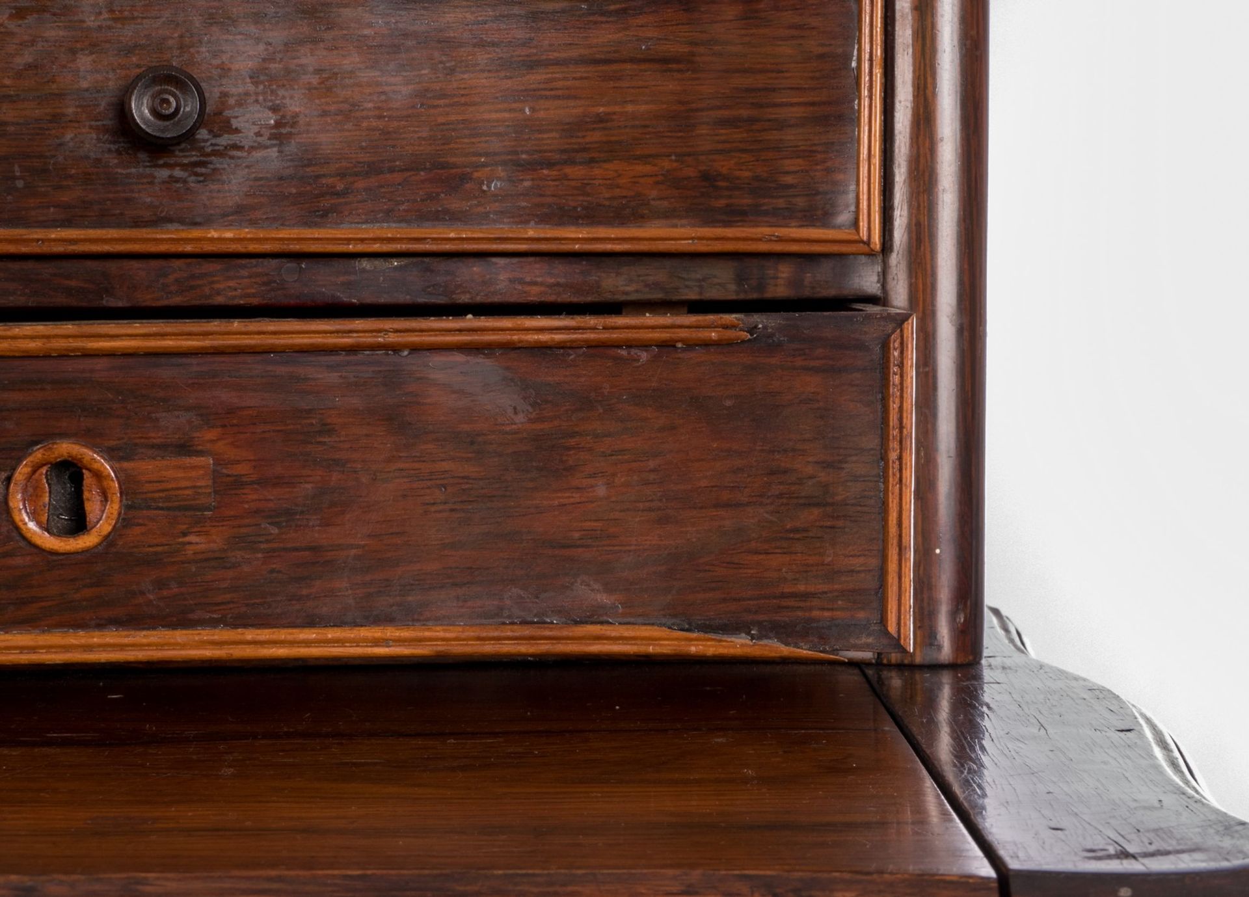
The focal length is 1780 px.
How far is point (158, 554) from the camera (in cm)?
47.6
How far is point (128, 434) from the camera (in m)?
0.473
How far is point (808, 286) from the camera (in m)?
0.487
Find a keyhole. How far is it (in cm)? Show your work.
Pixel: (65, 499)
Opposite edges: (62, 461), (67, 535)
Span in the image = sqrt((67 - 62)^2 + (535 - 461)^2) = 74 px
True span: about 2.0 cm
Distance = focal length * true span / span in the image = 1780 * 2.0 / 74 = 48.1 cm
